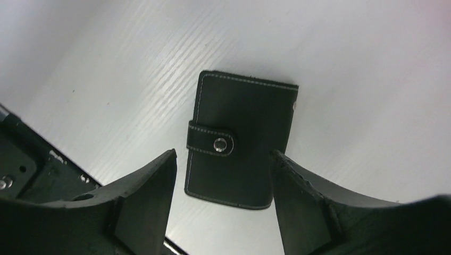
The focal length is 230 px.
| grip width for the card holder (centimetres) | 7.7 |
| depth reading for the black rail (centimetres) | 20.1 |
| straight-line distance the black rail at (22, 159) to the card holder at (240, 141) (centimetres) | 19.3 |
| the card holder depth estimate (centimetres) | 17.6 |
| camera range to the white worktop (centimetres) | 17.9 |
